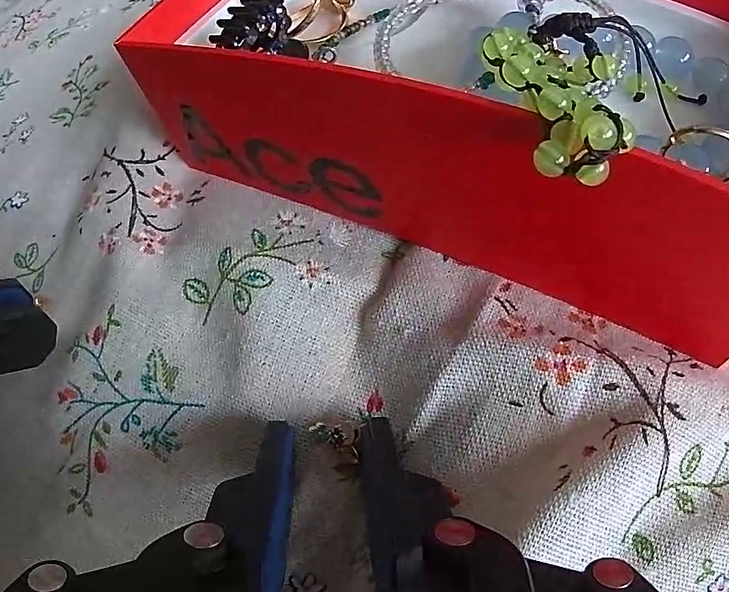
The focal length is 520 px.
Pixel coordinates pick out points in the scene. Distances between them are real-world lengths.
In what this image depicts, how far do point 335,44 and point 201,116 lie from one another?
1.73 inches

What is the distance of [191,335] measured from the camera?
0.134 m

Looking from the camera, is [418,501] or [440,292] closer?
[418,501]

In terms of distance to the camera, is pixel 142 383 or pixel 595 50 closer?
pixel 595 50

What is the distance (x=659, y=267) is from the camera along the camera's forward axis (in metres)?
0.094

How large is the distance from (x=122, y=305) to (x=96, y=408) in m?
0.031

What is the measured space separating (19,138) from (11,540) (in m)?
0.170

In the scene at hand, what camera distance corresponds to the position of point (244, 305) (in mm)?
136

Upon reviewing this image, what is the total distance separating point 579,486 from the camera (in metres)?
0.097

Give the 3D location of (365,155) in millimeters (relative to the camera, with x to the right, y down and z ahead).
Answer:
(0, -32, 116)

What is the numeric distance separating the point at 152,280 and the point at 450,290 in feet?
0.278

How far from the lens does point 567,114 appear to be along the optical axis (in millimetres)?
75

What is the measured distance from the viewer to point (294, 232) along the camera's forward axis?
14.8cm

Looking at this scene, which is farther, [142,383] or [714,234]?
[142,383]

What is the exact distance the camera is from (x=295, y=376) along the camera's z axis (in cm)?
12.6

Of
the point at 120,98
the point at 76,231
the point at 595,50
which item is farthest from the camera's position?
the point at 120,98

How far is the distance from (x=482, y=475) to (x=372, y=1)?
0.141m

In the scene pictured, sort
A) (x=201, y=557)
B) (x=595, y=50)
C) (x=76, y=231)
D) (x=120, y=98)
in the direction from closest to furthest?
(x=201, y=557) → (x=595, y=50) → (x=76, y=231) → (x=120, y=98)

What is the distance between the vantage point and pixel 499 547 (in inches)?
2.89

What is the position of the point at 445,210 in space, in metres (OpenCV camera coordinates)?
(0.019, -0.020, 0.119)

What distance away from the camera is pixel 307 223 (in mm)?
150

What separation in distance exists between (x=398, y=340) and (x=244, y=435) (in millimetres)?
44

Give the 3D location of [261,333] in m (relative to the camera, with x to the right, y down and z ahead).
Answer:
(-0.027, 0.010, 0.132)
